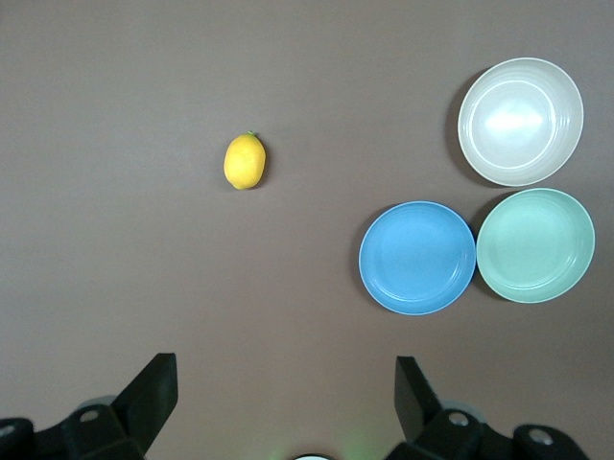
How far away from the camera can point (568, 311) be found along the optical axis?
0.66 meters

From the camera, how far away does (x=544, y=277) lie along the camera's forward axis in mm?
645

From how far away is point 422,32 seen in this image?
0.59 meters

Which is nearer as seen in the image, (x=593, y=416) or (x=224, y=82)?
(x=224, y=82)

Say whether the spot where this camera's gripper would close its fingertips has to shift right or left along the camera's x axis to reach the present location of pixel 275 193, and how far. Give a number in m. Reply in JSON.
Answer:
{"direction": "left", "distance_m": 0.048}

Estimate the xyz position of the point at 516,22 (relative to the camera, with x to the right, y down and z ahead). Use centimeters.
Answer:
(32.7, -33.5, 58.3)

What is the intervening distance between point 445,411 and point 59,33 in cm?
76.2

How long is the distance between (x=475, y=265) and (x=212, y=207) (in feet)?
1.51

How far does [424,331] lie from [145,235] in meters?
0.53

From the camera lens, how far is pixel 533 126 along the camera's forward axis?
0.60 m

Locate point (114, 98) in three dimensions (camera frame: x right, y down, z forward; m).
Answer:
(-0.325, -0.226, 0.613)

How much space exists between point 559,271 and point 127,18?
83.8cm

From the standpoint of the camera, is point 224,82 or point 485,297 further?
point 485,297

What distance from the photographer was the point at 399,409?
0.467 ft

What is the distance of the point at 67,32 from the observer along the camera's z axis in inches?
23.50

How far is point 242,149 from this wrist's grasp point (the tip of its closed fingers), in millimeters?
461

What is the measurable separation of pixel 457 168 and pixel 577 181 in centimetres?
20.5

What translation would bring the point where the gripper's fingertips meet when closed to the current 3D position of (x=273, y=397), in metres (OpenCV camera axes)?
(-0.058, 0.247, 0.537)

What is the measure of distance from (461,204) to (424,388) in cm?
56.7

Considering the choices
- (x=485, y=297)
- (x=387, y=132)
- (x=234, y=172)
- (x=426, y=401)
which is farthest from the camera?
(x=485, y=297)

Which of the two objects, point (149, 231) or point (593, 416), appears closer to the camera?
point (149, 231)

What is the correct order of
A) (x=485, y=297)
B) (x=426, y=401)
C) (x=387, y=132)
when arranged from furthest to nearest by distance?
(x=485, y=297) > (x=387, y=132) > (x=426, y=401)

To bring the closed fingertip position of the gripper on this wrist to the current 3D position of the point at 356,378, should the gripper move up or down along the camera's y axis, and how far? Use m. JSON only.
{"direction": "down", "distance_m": 0.206}

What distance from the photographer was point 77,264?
66.3cm

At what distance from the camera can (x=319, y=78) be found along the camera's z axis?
1.979 ft

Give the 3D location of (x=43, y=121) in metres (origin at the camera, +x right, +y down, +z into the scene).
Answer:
(-0.449, -0.191, 0.621)

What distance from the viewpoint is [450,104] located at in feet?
1.99
